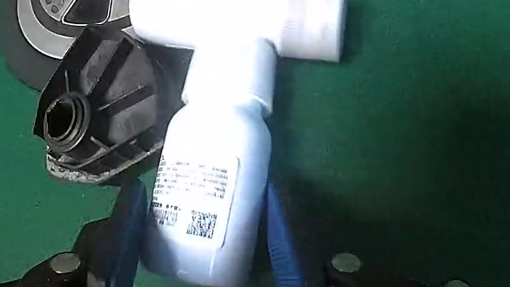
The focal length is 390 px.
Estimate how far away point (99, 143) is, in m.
0.144
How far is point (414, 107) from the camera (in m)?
0.120
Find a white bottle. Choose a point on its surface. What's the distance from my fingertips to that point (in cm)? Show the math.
Where the fingertips would meet: pixel (202, 202), depth ~ 12.9 cm
White bottle: pixel (216, 150), depth ~ 10.7 cm
Forward = object depth - fingertip depth = 10.7 - 12.9 = -2.2 cm
Right of the fingertips ~ 0.4 cm
Down from the fingertips ~ -2.1 cm
Distance = sqrt(forward**2 + right**2 + down**2) = sqrt((-2.2)**2 + 0.4**2 + (-2.1)**2) = 3.1 cm
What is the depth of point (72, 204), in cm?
15.9
